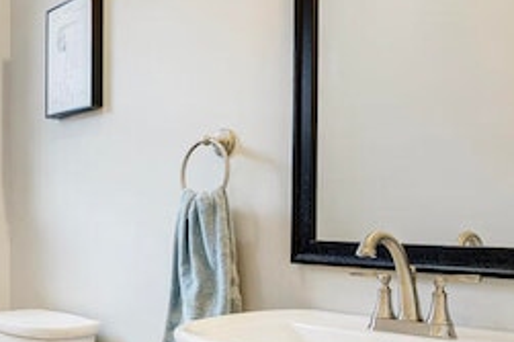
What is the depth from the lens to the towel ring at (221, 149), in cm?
145.1
